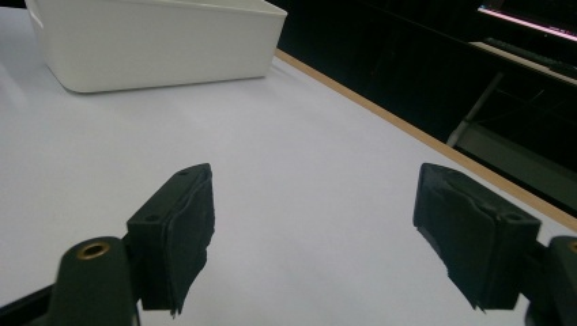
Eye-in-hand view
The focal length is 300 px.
### What's the distance from my viewpoint to the bin at <157, 41>? I need it in millimetres.
299 mm

### Tell me the distance between the surface at <475, 238> and the bin at <157, 41>. I need it in millimetres.
322 mm

### Along the optical axis, what's the offset from the surface at <136, 106> to the surface at <494, 34>? I need it in millimetres.
1092 mm

### Camera distance of the surface at <162, 49>? I need it in millimetres.
308 mm

### does the camera sit more than 3000 mm from the surface at <501, 52>
Yes or no?
No

### From the camera, how far is the surface at <208, 118>? I need it in millimetres.
318 mm

### I want to know how far the surface at <210, 44> is from the camera. I need it in millimetres.
343 mm

### If I'm looking through this camera, how far away is the surface at <475, 238>? I need it in millimetres.
73 mm

